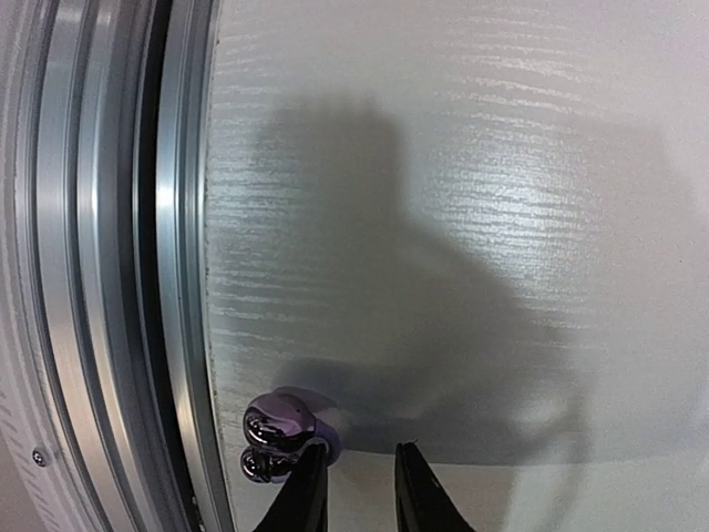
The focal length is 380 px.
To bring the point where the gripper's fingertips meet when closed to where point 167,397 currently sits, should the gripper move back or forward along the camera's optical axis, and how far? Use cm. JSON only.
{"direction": "forward", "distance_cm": 2.6}

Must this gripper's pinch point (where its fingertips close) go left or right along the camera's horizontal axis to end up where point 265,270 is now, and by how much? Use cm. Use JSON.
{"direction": "left", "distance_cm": 2.4}

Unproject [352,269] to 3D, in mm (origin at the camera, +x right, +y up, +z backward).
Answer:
(-1, -1, -91)

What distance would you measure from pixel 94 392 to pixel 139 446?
27mm

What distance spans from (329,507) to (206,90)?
13.1 centimetres

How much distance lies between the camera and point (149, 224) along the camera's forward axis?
4.33 inches

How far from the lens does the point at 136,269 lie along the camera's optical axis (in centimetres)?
11.3

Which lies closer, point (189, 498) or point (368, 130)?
point (368, 130)

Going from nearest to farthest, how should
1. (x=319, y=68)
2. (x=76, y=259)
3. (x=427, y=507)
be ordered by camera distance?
(x=427, y=507)
(x=319, y=68)
(x=76, y=259)

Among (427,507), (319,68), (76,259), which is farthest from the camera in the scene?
(76,259)

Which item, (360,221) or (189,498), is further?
(189,498)

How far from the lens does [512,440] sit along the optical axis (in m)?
0.09

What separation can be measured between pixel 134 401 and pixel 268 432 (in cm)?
6.6

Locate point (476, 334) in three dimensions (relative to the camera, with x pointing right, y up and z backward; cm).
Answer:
(2.9, -1.7, -8.8)

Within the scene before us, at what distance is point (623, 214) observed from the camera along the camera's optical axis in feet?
0.25

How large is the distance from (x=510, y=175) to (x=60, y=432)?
0.20 meters

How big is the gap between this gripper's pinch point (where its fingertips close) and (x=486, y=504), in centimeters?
4.5

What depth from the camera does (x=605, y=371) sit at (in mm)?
84

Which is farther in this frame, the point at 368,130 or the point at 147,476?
the point at 147,476

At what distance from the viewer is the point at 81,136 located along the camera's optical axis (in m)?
0.10

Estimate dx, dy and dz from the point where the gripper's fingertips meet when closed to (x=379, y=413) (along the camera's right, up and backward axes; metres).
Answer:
(0.005, 0.013, -0.003)

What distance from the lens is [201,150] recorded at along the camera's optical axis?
0.09 meters

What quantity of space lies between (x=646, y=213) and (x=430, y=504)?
0.09 meters

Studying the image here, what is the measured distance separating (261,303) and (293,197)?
1.12 inches

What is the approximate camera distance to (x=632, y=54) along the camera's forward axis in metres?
0.07

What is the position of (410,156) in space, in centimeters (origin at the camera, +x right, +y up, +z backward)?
(1.2, 2.5, -8.4)

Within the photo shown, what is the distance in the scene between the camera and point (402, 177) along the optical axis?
0.09 meters
